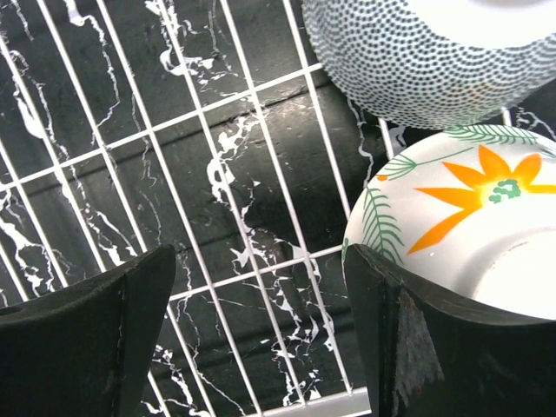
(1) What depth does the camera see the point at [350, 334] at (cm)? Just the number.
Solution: 22.7
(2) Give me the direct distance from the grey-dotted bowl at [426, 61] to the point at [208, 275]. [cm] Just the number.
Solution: 17.5
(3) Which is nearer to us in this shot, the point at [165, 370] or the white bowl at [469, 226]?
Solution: white bowl at [469, 226]
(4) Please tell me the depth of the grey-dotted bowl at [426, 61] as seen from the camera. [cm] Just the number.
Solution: 11.0
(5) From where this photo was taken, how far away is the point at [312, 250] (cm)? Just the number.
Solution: 21.6
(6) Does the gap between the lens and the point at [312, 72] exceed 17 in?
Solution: no
